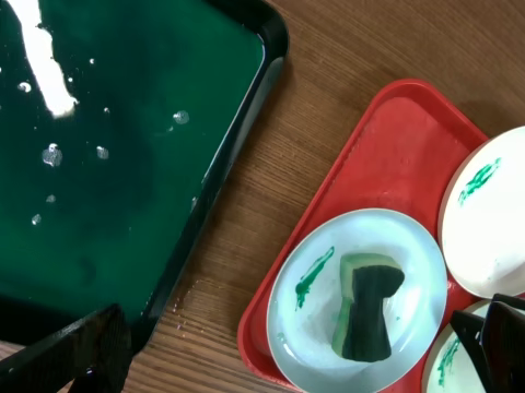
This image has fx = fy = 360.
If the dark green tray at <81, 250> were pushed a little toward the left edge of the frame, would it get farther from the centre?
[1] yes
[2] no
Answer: 1
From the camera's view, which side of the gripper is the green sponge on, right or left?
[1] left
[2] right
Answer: 2
